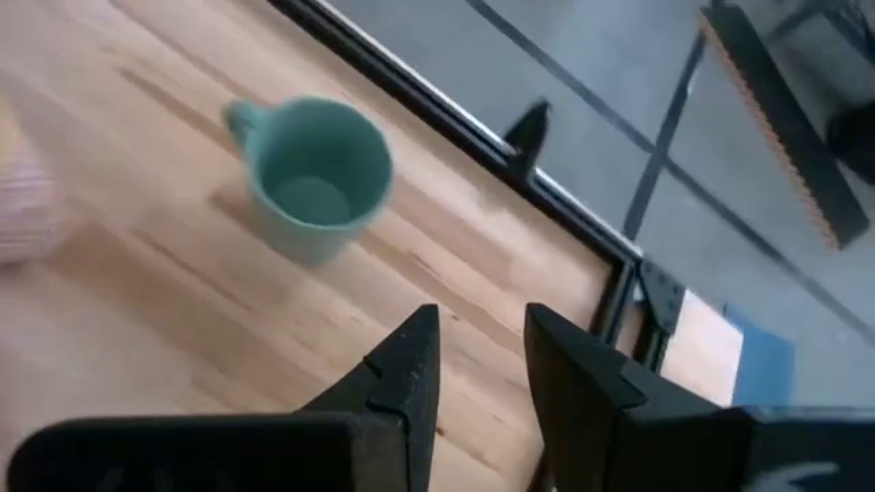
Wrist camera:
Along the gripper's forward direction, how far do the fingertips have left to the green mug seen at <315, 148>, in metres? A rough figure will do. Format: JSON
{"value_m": 0.23}
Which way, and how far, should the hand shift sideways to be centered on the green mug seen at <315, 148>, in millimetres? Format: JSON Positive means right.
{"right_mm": -105}
